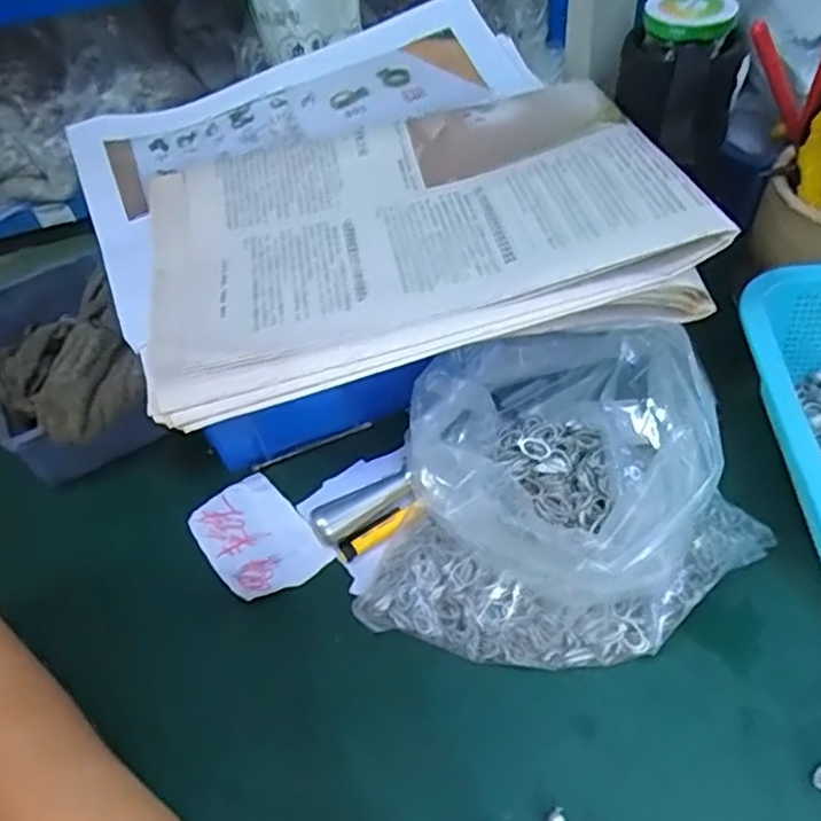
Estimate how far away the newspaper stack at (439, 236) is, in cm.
38.7
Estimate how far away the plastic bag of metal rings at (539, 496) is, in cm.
34.6
